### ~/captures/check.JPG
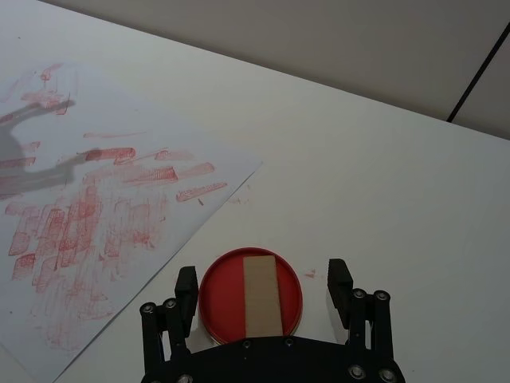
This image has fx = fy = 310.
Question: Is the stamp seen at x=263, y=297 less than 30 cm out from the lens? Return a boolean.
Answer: True

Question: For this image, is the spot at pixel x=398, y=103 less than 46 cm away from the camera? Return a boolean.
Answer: True

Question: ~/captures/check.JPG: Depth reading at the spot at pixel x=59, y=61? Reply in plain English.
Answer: From where the picture was taken, the spot at pixel x=59, y=61 is about 35.2 cm away.

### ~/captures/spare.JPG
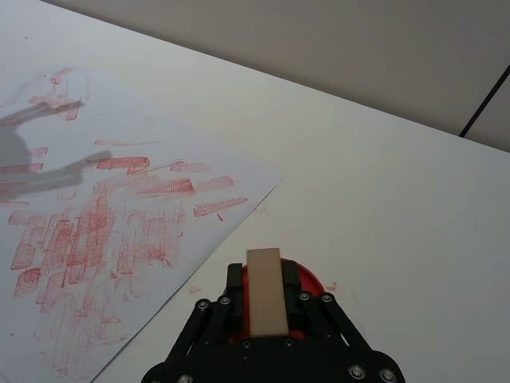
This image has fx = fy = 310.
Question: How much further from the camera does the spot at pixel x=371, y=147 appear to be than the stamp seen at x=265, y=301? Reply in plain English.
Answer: The depth of the spot at pixel x=371, y=147 minus the depth of the stamp seen at x=265, y=301 comes out to 15.6 cm.

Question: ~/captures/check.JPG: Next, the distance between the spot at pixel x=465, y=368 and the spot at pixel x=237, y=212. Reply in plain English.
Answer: Measured in 3D, the distance from the spot at pixel x=465, y=368 to the spot at pixel x=237, y=212 is 17.5 cm.

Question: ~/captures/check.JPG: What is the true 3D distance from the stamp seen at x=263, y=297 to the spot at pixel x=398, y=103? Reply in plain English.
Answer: As the crow flies, the stamp seen at x=263, y=297 to the spot at pixel x=398, y=103 is 28.2 cm.

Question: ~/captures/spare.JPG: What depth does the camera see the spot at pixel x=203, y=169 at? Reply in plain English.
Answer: The spot at pixel x=203, y=169 appears at a camera distance of 26.5 cm.

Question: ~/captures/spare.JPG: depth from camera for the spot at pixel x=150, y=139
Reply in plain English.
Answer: The spot at pixel x=150, y=139 is at a depth of 28.2 cm.

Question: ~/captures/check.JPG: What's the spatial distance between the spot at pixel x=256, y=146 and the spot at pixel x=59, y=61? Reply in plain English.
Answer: The segment joining the spot at pixel x=256, y=146 and the spot at pixel x=59, y=61 has a length of 25.7 cm.

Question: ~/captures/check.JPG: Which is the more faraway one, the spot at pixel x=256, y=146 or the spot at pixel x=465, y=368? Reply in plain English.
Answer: Ranking the spot at pixel x=256, y=146 and the spot at pixel x=465, y=368 by depth, the farther comes out as the spot at pixel x=256, y=146.

